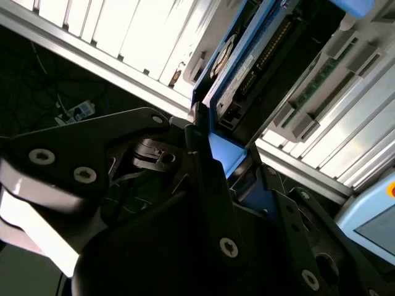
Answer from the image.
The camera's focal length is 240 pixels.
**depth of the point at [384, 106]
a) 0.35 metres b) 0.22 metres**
a) 0.35 metres

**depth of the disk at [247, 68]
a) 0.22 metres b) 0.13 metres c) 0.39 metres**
b) 0.13 metres

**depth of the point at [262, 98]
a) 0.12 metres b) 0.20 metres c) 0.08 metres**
a) 0.12 metres

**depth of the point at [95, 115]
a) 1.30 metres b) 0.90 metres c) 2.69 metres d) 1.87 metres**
a) 1.30 metres

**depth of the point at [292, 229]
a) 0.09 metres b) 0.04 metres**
a) 0.09 metres

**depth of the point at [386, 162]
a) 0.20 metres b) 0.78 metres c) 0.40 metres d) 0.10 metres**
c) 0.40 metres

